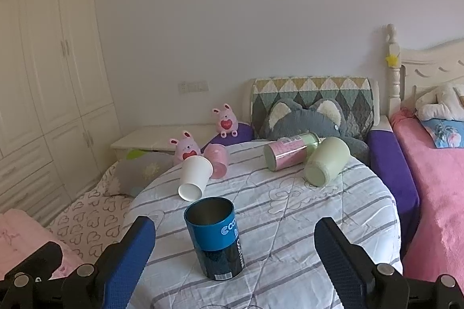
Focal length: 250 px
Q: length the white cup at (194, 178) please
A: around 106 mm
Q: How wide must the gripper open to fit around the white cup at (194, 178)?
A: around 62 mm
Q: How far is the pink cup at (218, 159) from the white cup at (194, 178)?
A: around 92 mm
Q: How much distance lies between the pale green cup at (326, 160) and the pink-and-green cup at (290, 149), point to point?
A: around 104 mm
